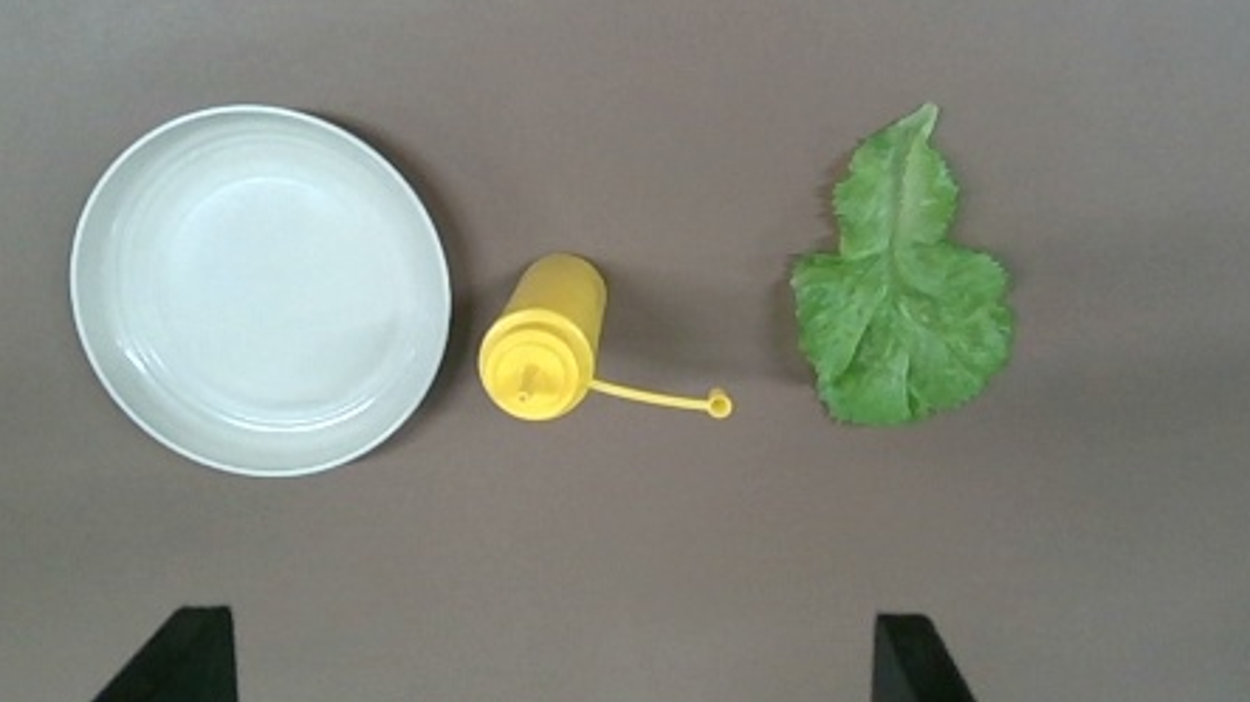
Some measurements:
Which direction, right or left, would you tug the cream plate located at x=263, y=303 to get it farther from the middle of the image?
[A] left
[B] right

A

In a mirror-image copy of this photo, is the lettuce leaf located at x=901, y=311 to the right or left of the yellow squeeze bottle located at x=537, y=353?
[A] right
[B] left

B

If this photo were flipped left to right, which half would the cream plate located at x=263, y=303 appear in, left or right?
[A] right
[B] left

A

Coming at the lettuce leaf located at x=901, y=311 from the same side as the yellow squeeze bottle located at x=537, y=353: is that the left or right in the camera image?
[A] right
[B] left

B

